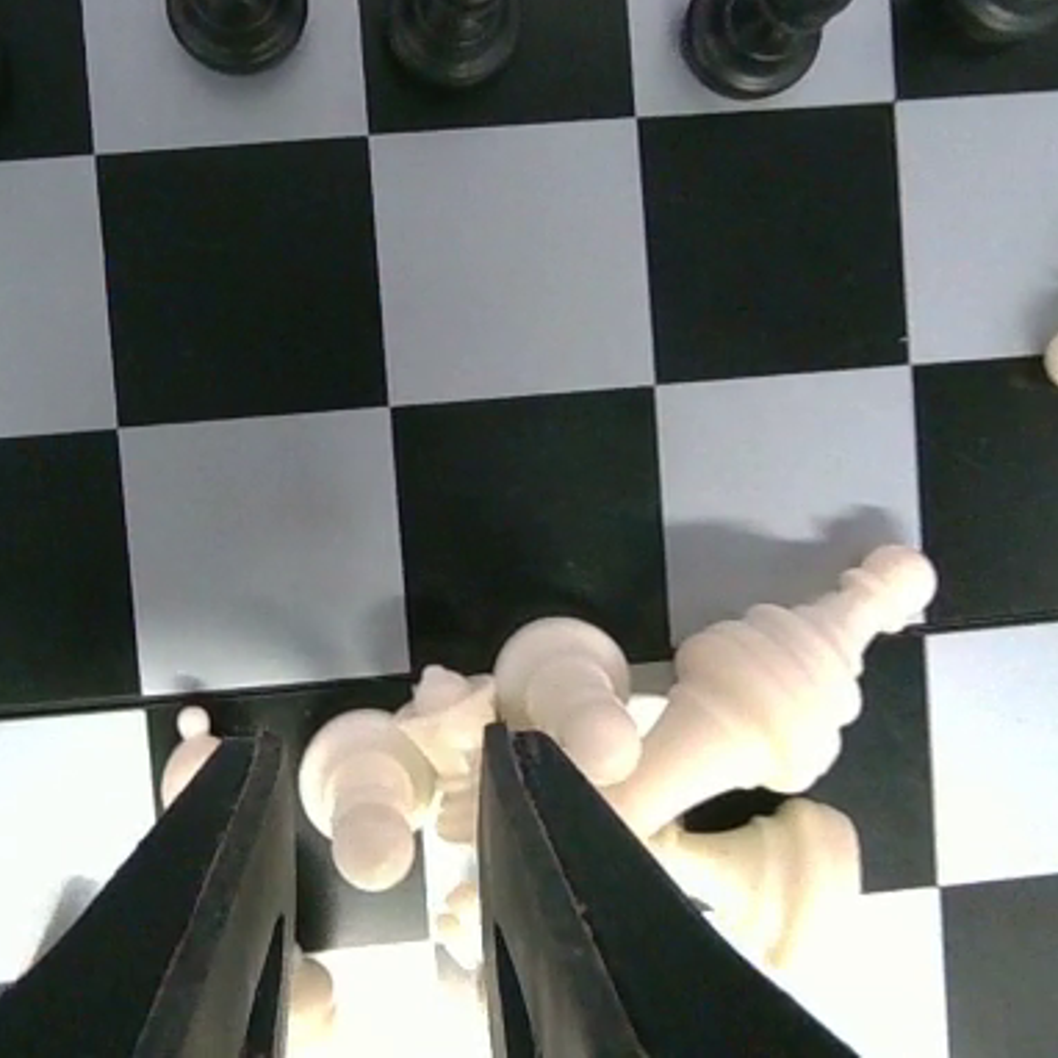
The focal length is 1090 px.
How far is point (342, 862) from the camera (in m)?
0.11
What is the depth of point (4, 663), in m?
0.13
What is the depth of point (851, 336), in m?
0.13
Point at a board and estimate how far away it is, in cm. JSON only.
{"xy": [234, 394], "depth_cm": 12.7}
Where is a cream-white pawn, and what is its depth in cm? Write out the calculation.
Position in the image: (763, 699)
Edge pixels: (740, 618), (814, 779)
Span in the image = √((814 - 740)² + (779 - 618)²) = 177 px
Actual span ≈ 1.8 cm
Depth = focal length · actual span / span in the image = 1090 · 1.8 / 177 = 11.1 cm
